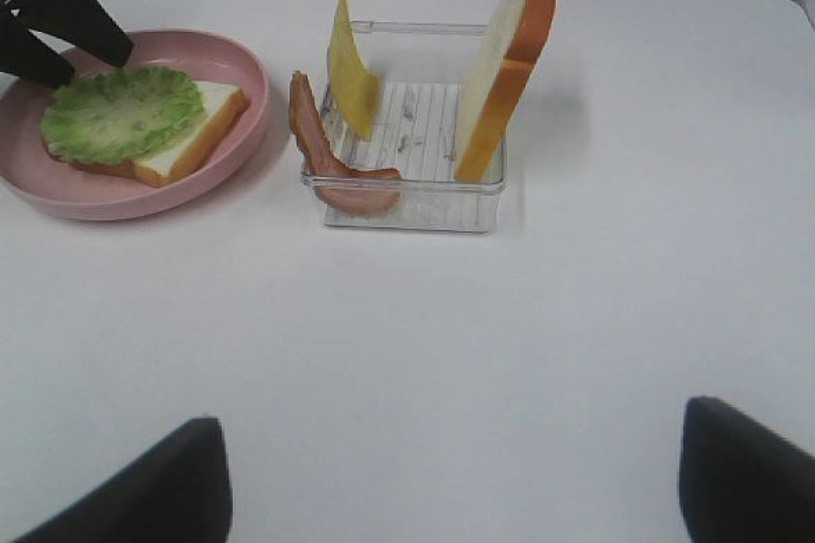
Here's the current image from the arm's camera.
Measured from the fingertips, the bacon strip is 0.358 metres away.
